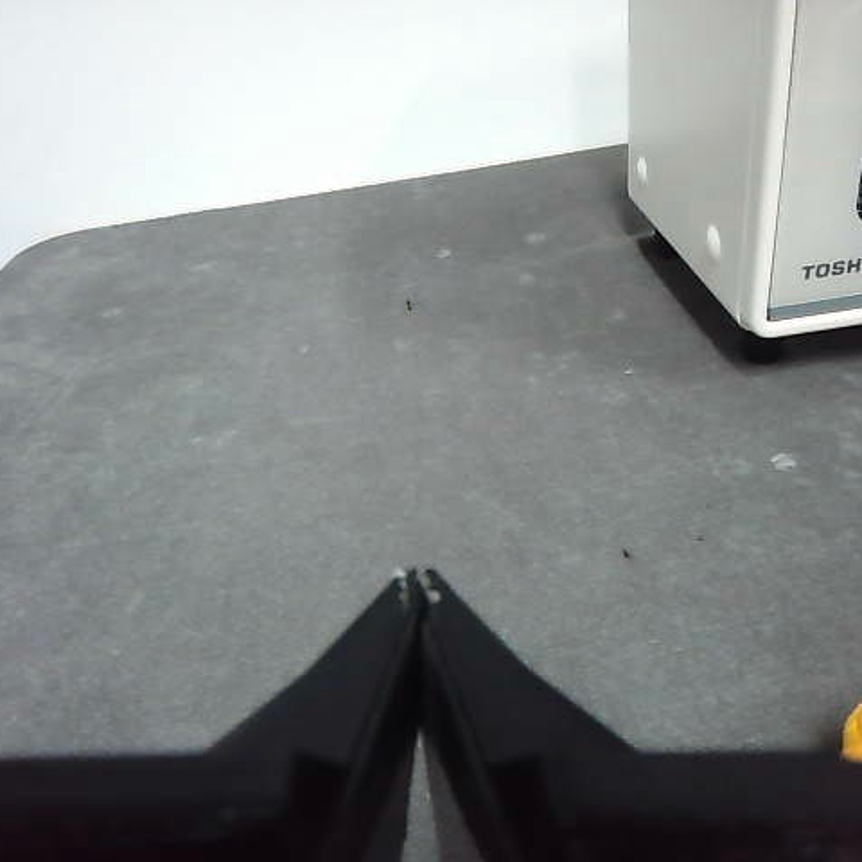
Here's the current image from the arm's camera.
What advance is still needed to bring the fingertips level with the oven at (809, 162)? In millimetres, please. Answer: 237
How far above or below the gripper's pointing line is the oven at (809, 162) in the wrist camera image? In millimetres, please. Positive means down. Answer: -57
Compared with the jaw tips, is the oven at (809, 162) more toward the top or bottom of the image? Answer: top
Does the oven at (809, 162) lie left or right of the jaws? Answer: right
